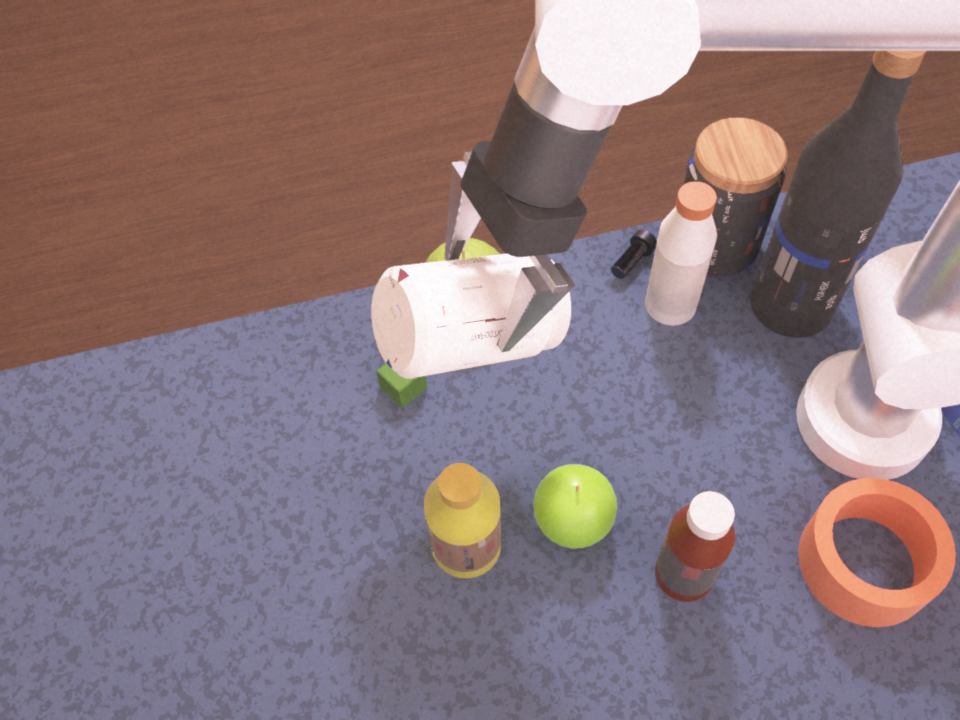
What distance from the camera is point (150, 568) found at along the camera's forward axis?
30.80 inches

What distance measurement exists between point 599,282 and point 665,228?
0.125 metres

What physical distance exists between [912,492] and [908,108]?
1551 millimetres

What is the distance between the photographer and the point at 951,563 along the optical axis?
71.7cm

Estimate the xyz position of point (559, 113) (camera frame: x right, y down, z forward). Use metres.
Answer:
(0.044, -0.138, 0.545)

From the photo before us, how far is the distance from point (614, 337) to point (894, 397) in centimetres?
25.8

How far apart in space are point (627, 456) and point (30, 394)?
1.741ft

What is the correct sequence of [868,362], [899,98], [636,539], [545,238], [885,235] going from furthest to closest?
[885,235] → [636,539] → [868,362] → [899,98] → [545,238]

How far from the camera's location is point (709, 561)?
2.234 feet

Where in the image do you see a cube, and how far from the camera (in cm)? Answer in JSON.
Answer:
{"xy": [400, 385], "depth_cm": 83.0}

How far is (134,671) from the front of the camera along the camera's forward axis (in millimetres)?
740

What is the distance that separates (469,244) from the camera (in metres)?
0.855

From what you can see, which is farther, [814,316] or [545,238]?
[814,316]

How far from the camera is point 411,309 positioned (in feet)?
2.107

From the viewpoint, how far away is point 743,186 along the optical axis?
809mm

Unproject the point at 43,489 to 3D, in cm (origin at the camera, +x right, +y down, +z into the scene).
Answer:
(-36.8, 10.9, 82.1)

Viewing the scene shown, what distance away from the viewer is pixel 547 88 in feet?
1.771

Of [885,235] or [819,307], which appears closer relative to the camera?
[819,307]
